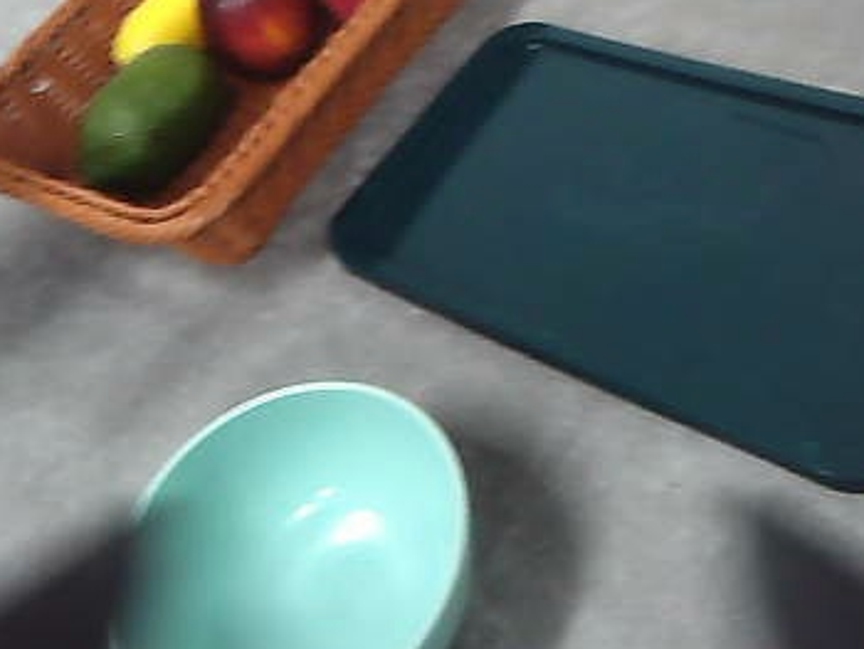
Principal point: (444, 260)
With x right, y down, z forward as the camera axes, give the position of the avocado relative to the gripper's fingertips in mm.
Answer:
(-134, -100, 396)
